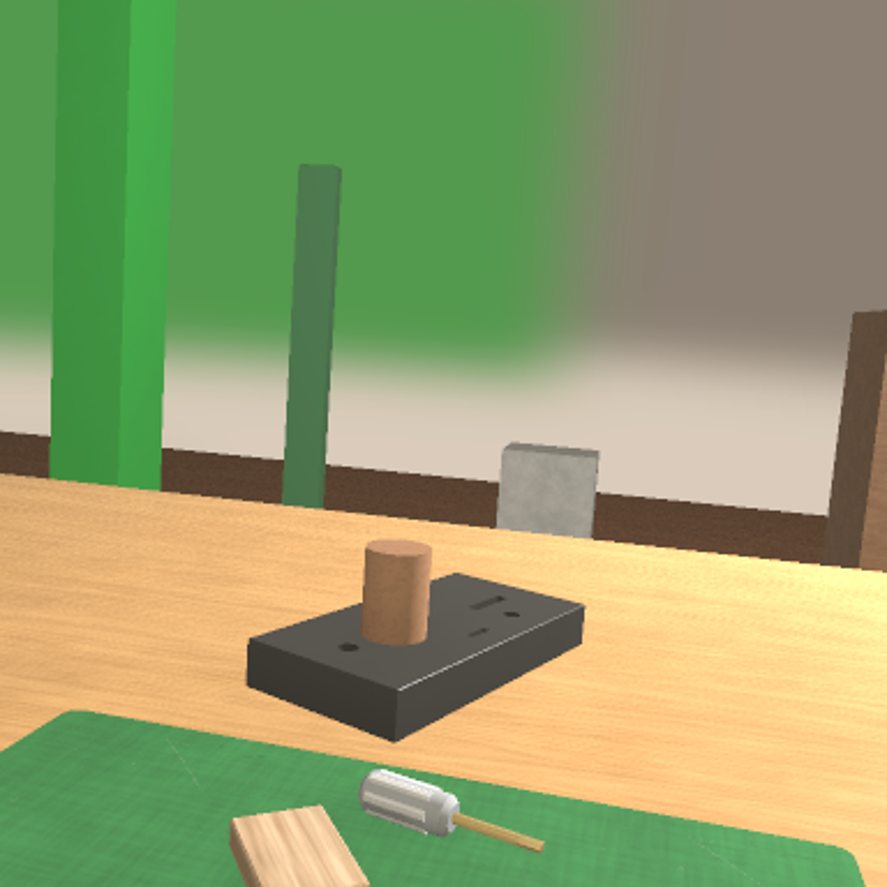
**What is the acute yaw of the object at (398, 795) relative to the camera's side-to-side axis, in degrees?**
28 degrees

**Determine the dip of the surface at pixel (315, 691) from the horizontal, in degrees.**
90 degrees

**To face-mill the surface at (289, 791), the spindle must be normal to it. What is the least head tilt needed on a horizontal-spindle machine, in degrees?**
90 degrees

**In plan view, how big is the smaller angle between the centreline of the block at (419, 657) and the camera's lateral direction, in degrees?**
55 degrees

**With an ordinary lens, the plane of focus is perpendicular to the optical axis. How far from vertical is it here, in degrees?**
7 degrees

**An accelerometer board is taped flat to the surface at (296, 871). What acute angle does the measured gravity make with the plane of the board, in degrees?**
90 degrees

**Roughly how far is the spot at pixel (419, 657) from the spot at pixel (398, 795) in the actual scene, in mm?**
137 mm

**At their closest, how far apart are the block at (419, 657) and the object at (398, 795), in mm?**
63 mm

